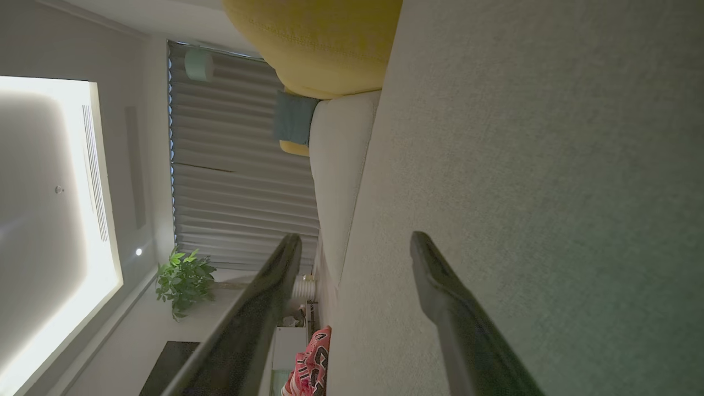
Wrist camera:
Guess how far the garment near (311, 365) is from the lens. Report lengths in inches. 22.7
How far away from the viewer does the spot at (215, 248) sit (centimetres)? 409.1
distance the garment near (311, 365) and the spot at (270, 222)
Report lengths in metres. 3.668
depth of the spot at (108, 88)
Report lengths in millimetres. 2620
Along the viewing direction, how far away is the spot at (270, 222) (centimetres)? 405.4
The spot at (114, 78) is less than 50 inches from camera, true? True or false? False
